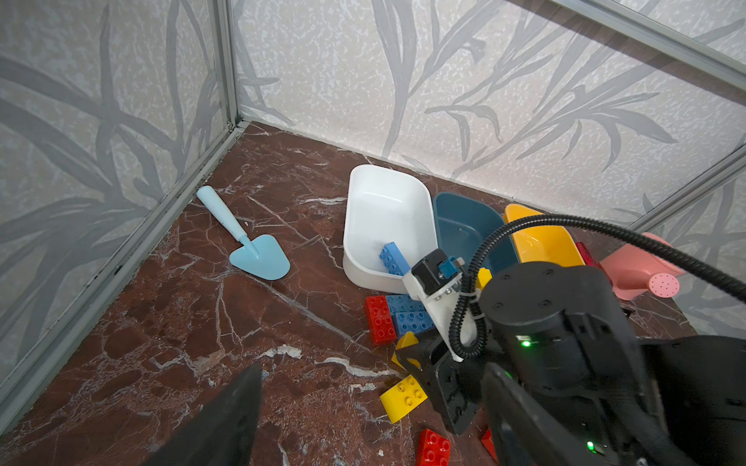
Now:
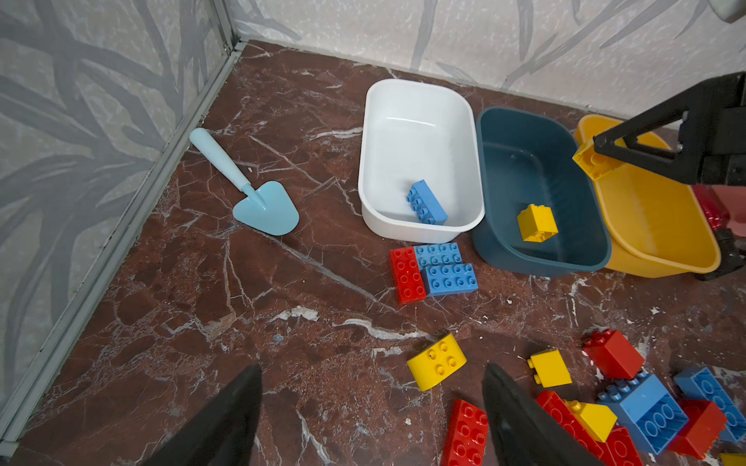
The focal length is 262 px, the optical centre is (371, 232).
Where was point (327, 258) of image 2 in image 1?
[311, 302]
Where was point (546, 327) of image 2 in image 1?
hidden
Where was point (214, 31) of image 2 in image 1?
[221, 111]
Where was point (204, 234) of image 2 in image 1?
[200, 276]
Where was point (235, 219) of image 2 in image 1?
[231, 264]
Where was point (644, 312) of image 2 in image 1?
hidden
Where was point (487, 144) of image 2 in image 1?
[441, 218]
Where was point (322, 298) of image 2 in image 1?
[305, 337]
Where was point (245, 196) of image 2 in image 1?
[241, 245]
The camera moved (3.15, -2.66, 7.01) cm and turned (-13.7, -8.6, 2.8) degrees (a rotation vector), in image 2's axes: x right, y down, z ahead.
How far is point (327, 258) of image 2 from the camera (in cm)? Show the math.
In image 1: (311, 302)
Lens distortion: small
With the camera's turn undone = (311, 302) rotated by (13.7, 8.6, -2.8) degrees = (355, 239)
Shift in x = 355 − 327 = 28 px
Pixels from centre = 355 − 371 = -16 px
Depth = (focal length × move right − pixels from centre × move ahead) ÷ shift = (262 × 3.15 − (-16) × 7.01) ÷ 28 = (825.3 − (-112.16)) ÷ 28 = 937.46 ÷ 28 = 33.5 cm
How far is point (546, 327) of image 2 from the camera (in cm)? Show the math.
In image 1: hidden, so can't triangulate
Depth ≈ 33.8 cm
